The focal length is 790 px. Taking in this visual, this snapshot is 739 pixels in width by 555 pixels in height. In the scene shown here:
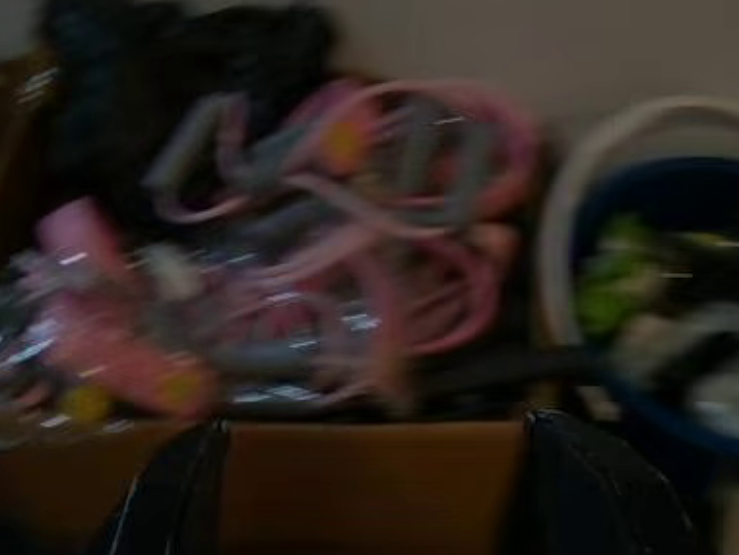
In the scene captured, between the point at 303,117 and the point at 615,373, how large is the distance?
1.097 feet

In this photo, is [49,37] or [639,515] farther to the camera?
[49,37]

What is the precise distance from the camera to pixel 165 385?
0.547m

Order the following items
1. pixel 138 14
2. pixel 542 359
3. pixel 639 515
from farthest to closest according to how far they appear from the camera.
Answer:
pixel 138 14, pixel 542 359, pixel 639 515

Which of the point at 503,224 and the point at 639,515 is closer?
the point at 639,515

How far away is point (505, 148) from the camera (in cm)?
66.9

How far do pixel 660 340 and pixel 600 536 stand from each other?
630 mm

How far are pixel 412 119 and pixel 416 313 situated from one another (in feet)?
0.559

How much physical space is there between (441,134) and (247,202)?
170 millimetres

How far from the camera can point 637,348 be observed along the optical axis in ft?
2.189

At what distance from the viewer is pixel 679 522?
3.17 inches

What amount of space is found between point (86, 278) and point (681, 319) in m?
0.485

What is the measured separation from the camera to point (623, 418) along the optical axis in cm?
63.8

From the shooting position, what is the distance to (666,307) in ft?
2.284

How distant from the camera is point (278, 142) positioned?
2.148 ft

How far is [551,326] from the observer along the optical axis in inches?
24.44

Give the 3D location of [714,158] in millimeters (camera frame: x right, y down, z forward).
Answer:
(309, -106, 742)

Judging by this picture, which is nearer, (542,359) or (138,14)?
(542,359)

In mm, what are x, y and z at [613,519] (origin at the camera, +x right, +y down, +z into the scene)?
(25, 24, 80)

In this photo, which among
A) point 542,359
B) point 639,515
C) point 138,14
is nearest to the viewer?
point 639,515

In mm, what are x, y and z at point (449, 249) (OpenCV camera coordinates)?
(62, -21, 633)

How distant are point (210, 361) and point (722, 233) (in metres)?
0.455

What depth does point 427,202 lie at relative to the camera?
2.115 ft
